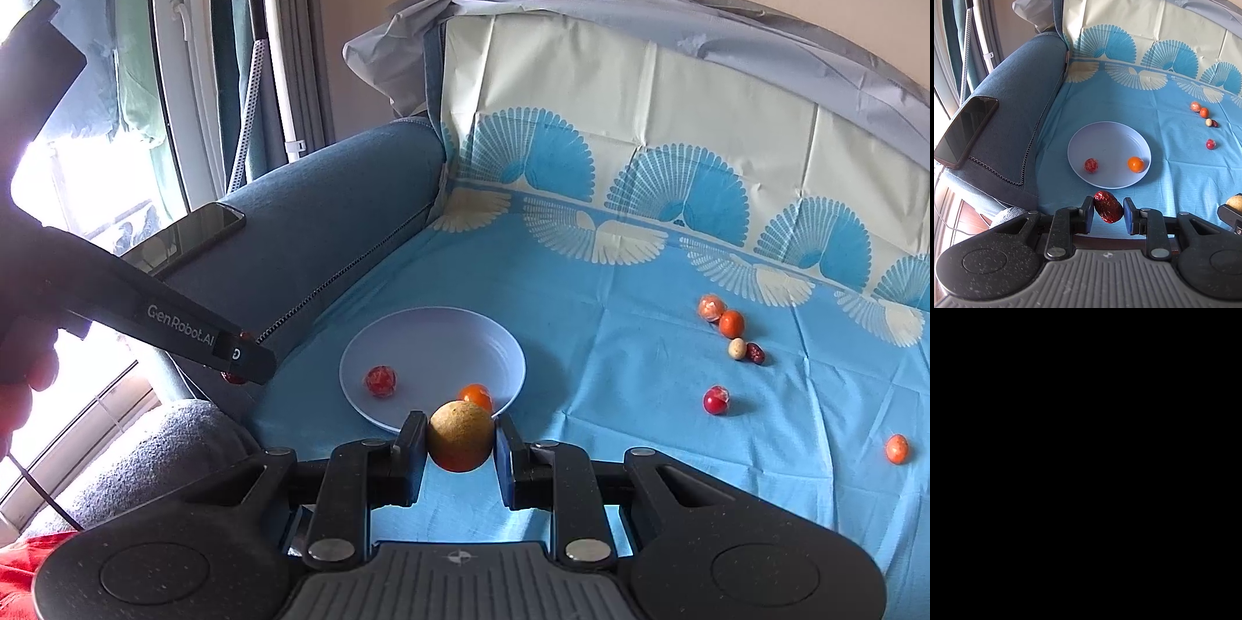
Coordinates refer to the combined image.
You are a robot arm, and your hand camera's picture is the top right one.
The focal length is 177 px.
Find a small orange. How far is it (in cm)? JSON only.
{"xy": [1135, 164], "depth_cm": 39.7}
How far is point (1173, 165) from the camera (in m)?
0.44
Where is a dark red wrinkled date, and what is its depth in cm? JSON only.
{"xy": [1108, 206], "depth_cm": 13.3}
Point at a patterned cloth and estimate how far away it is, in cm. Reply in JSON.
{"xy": [1185, 171], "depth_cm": 43.3}
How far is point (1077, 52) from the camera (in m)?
0.62
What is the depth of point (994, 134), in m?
0.27
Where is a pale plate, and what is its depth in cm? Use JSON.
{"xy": [1110, 135], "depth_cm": 46.7}
